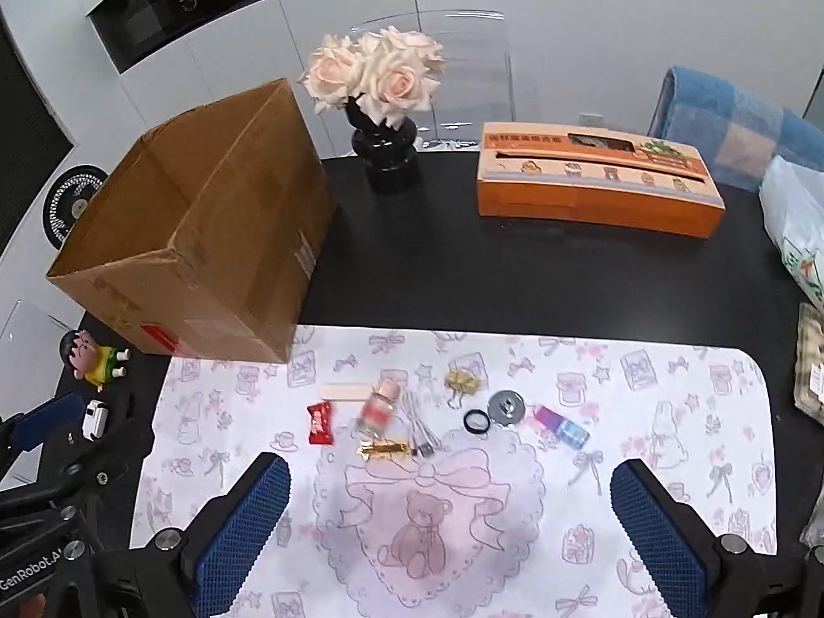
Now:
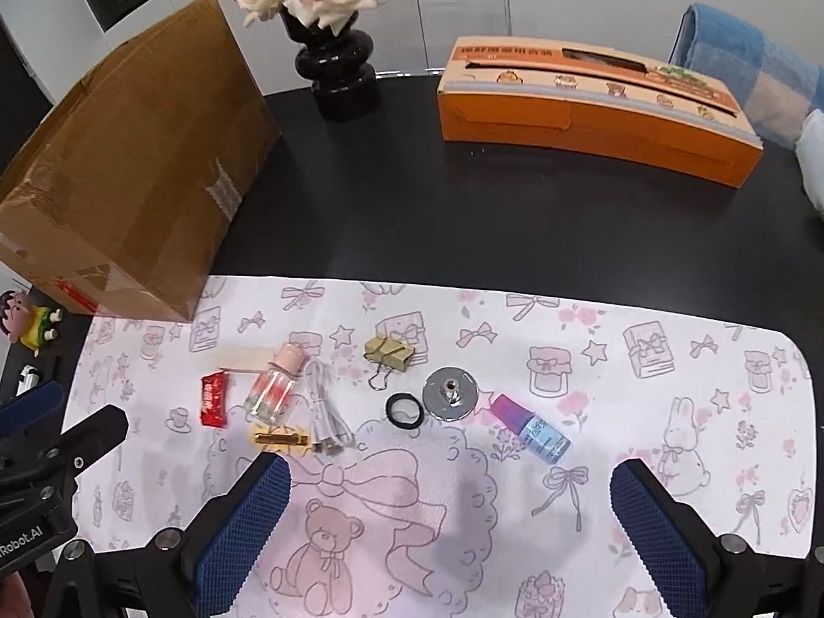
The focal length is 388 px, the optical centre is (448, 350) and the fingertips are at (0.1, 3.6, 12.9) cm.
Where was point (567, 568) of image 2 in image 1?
[594, 522]
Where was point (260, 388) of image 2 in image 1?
[366, 412]
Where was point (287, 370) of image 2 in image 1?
[388, 398]
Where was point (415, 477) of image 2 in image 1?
[486, 466]
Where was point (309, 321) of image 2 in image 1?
[396, 361]
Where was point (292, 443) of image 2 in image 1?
[394, 451]
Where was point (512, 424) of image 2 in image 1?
[550, 426]
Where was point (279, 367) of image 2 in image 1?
[382, 396]
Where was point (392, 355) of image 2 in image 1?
[466, 384]
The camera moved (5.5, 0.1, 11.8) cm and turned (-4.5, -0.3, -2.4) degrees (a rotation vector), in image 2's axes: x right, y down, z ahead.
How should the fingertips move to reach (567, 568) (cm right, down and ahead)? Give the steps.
Same point in image 1: (594, 522)
Lens distortion: significant, but it mostly cancels in the depth
Without the rotation = (594, 522) rotated by (4.5, 0.3, 2.4) degrees = (585, 493)
Disparity in y = 493 - 568 = -75 px
Pixels from centre = 493 - 350 = 143 px
Depth = (focal length · move down - pixels from centre · move ahead) / disparity = (388 · 0.1 - 143 · 11.8) / (-75) = (38.8 - 1687.4) / (-75) = -1648.6 / (-75) = 22.0 cm
Right of the camera ≈ 7.9 cm
Down from the camera ≈ 14.5 cm
From the fingertips = (right, down, depth) - fingertips = (7.9, 14.5, 22.0) - (0.1, 3.6, 12.9) = (7.8, 10.9, 9.1) cm
Between the fingers? no
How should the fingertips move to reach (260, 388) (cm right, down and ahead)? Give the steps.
Same point in image 1: (366, 412)
Lens distortion: too large to triangulate
Depth ≈ 26.1 cm
Right of the camera ≈ -13.9 cm
Down from the camera ≈ 2.8 cm
From the fingertips = (right, down, depth) - fingertips = (-13.9, 2.8, 26.1) - (0.1, 3.6, 12.9) = (-14.0, -0.8, 13.2) cm
Between the fingers? no
